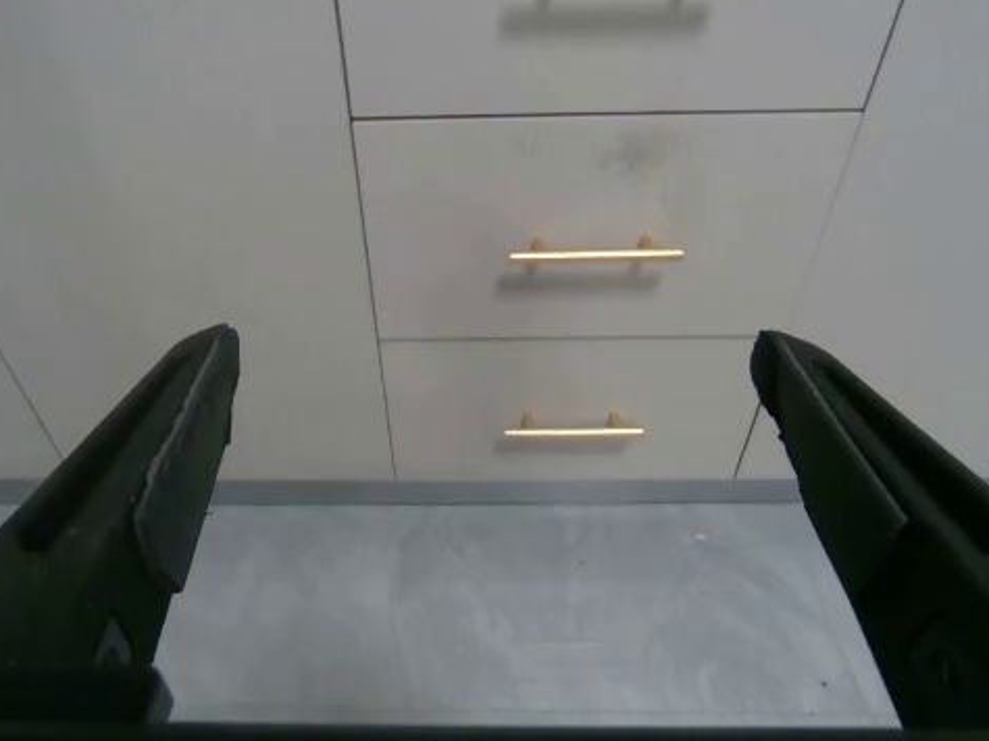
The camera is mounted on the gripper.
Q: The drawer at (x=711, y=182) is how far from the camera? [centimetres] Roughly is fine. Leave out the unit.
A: 61
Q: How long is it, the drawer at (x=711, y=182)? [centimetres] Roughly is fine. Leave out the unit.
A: 43
